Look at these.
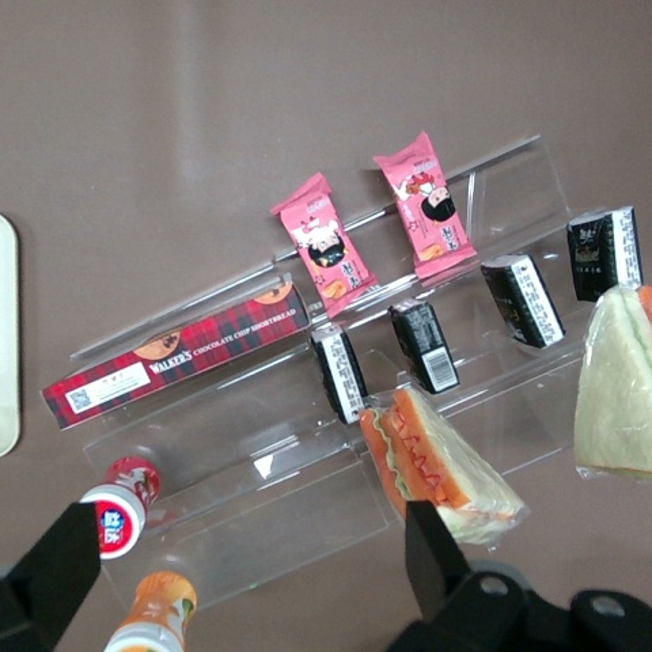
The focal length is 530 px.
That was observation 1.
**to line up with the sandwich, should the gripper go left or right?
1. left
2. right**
2

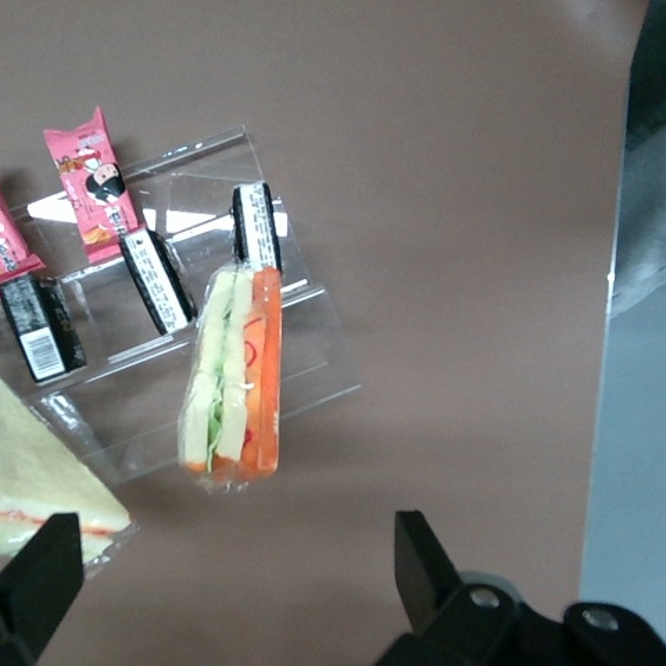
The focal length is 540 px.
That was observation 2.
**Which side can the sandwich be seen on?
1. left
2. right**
1

